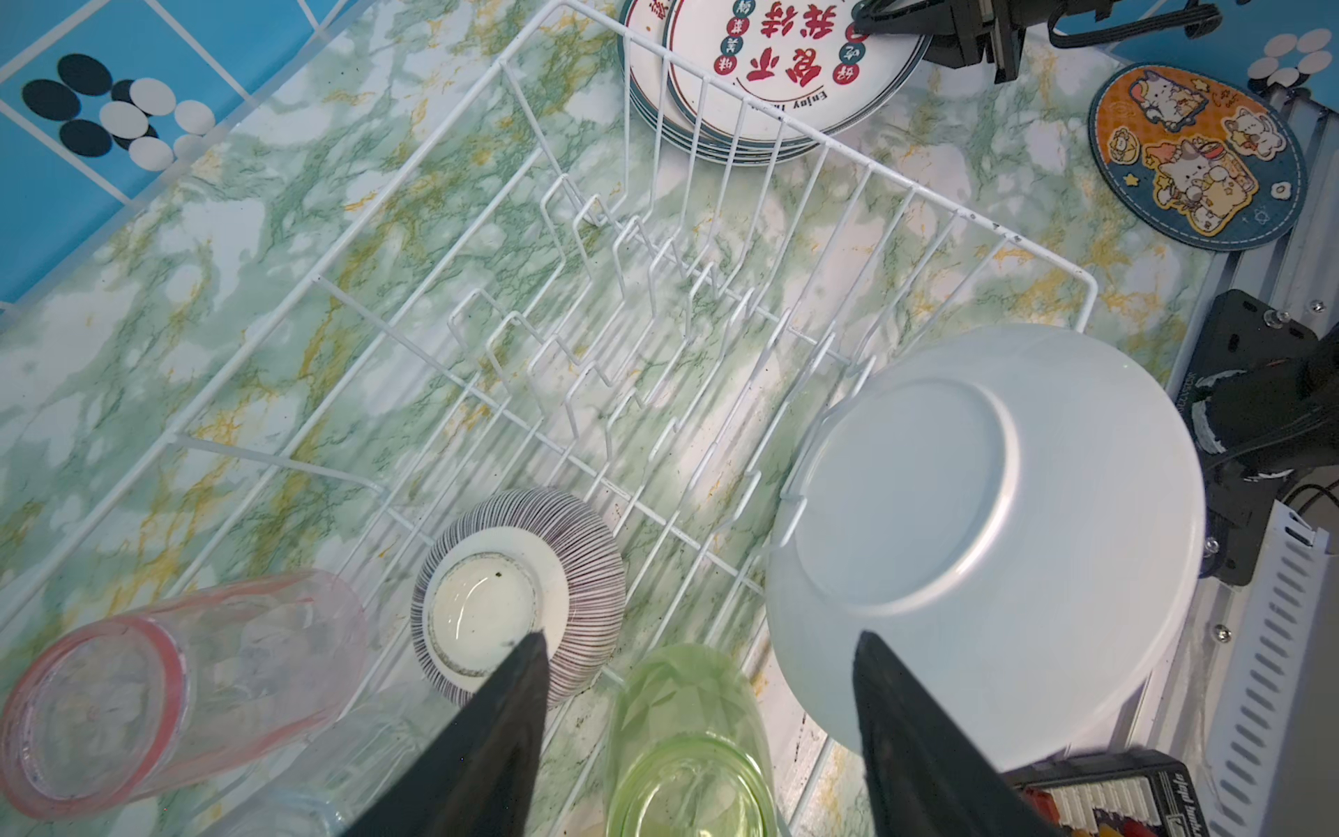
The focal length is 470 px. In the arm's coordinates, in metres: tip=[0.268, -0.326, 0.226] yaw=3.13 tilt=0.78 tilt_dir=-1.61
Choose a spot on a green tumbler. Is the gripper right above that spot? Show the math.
Green tumbler: pixel (690, 762)
Going straight down, the gripper lands at: (685, 587)
Error right in the image ≈ 0.001 m
Error up in the image ≈ -0.051 m
Image right, in the arm's axes = (cos(yaw), sin(yaw)) = (cos(3.13), sin(3.13)) = (-1.000, 0.012)
Image up, in the arm's axes = (-sin(yaw), cos(yaw)) = (-0.012, -1.000)
Move = error right · image right + error up · image up = 0.001 · (-1.000, 0.012) + (-0.051) · (-0.012, -1.000) = (0.000, 0.051) m
Goal = tip + move = (0.268, -0.326) + (0.000, 0.051) = (0.268, -0.275) m
Distance to move = √(0.000² + 0.051²) = 0.051 m
Lined up (within 0.02 m)? 0.051 ≥ 0.02, so no
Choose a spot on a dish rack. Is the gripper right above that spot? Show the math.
Dish rack: pixel (625, 356)
Going straight down, the gripper lands at: (685, 587)
Error right in the image ≈ -0.044 m
Error up in the image ≈ 0.145 m
Image right, in the arm's axes = (cos(yaw), sin(yaw)) = (cos(3.13), sin(3.13)) = (-1.000, 0.012)
Image up, in the arm's axes = (-sin(yaw), cos(yaw)) = (-0.012, -1.000)
Move = error right · image right + error up · image up = -0.044 · (-1.000, 0.012) + 0.145 · (-0.012, -1.000) = (0.042, -0.146) m
Goal = tip + move = (0.268, -0.326) + (0.042, -0.146) = (0.310, -0.472) m
Distance to move = √(0.042² + (-0.146)²) = 0.152 m
Lined up (within 0.02 m)? 0.152 ≥ 0.02, so no
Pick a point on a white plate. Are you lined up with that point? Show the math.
White plate: pixel (1001, 527)
Going straight down, the gripper lands at: (685, 587)
Error right in the image ≈ 0.111 m
Error up in the image ≈ 0.026 m
Image right, in the arm's axes = (cos(yaw), sin(yaw)) = (cos(3.13), sin(3.13)) = (-1.000, 0.012)
Image up, in the arm's axes = (-sin(yaw), cos(yaw)) = (-0.012, -1.000)
Move = error right · image right + error up · image up = 0.111 · (-1.000, 0.012) + 0.026 · (-0.012, -1.000) = (-0.111, -0.025) m
Goal = tip + move = (0.268, -0.326) + (-0.111, -0.025) = (0.157, -0.351) m
Distance to move = √((-0.111)² + (-0.025)²) = 0.114 m
Lined up (within 0.02 m)? 0.114 ≥ 0.02, so no
